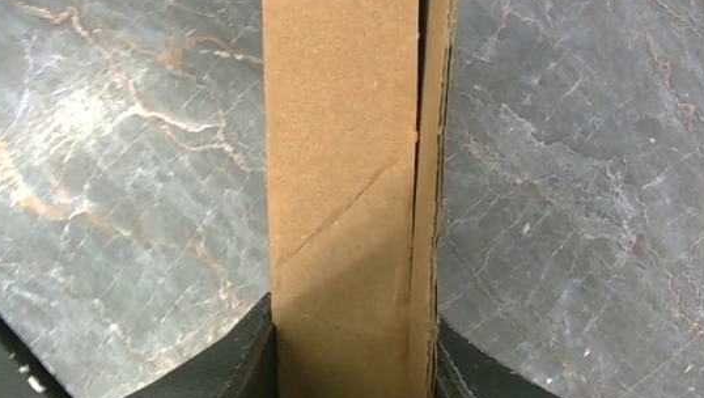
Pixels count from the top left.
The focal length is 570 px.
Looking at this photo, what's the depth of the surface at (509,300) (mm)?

276

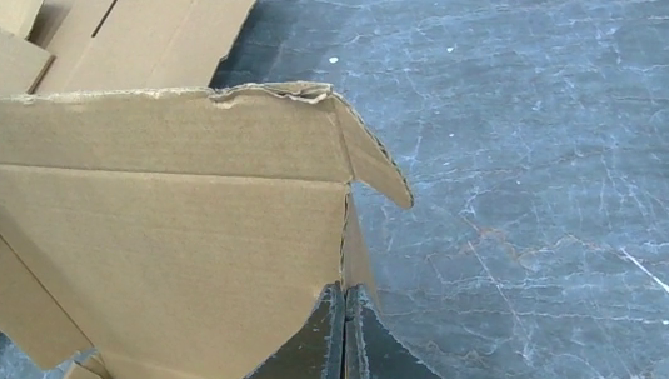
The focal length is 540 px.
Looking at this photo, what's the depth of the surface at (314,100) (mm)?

138

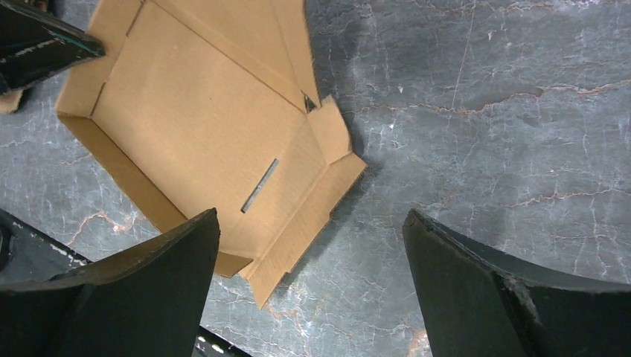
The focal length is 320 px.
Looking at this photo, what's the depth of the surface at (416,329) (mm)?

200

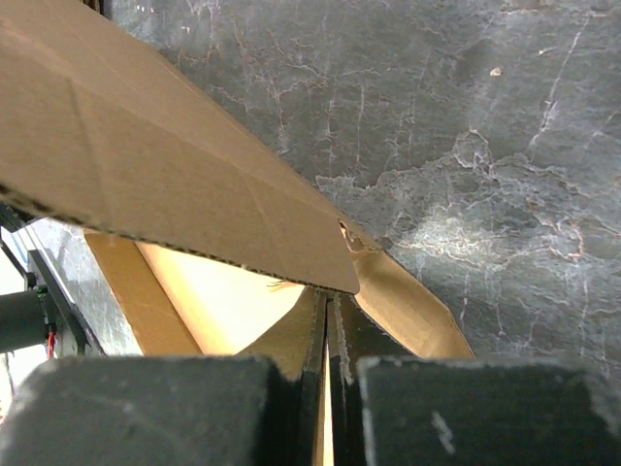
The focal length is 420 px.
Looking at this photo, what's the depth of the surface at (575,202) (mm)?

101

